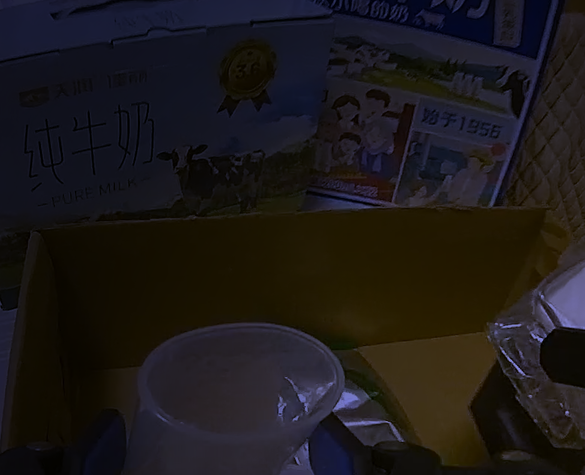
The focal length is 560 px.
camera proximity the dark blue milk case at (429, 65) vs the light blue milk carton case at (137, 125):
the light blue milk carton case
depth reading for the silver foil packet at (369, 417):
30.8 cm
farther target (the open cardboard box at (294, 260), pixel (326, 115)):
pixel (326, 115)
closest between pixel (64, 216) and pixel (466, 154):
pixel (64, 216)
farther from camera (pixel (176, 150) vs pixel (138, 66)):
pixel (176, 150)
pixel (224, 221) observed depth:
30.0 cm
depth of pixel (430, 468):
9.0 cm
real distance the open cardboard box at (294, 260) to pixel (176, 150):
12.3 cm
